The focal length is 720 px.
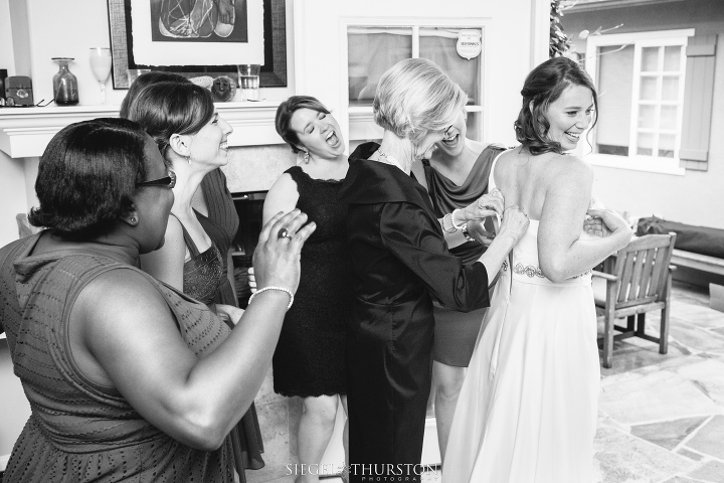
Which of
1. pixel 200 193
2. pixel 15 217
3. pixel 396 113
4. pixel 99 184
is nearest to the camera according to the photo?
pixel 99 184

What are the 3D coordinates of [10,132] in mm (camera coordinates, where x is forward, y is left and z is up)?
(2816, 1368, 425)

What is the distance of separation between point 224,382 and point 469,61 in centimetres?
260

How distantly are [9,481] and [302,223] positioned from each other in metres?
0.75

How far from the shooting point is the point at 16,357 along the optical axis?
4.29 ft

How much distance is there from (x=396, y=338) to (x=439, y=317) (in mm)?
709

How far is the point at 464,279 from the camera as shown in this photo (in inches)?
82.4

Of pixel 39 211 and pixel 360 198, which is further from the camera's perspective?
pixel 360 198

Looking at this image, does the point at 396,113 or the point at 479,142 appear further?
the point at 479,142

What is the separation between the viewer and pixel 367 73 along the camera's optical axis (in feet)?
10.8

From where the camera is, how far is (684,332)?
5980mm

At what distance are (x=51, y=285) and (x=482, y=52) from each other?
2.58m

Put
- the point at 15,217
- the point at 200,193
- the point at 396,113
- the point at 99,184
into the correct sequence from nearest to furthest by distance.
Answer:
the point at 99,184
the point at 396,113
the point at 200,193
the point at 15,217

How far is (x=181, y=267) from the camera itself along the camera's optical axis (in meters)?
2.03

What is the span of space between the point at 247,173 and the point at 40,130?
35.9 inches

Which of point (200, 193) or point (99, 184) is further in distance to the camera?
point (200, 193)

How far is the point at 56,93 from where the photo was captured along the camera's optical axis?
9.56ft

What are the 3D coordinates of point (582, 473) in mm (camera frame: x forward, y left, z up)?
(2506, -764, -802)

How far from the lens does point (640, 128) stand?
9680 millimetres

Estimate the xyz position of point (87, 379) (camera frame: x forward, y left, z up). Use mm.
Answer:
(1189, 450, -227)

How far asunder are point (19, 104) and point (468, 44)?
6.39 feet

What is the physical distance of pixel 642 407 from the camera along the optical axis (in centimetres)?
439

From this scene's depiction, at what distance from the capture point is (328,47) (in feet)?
10.3
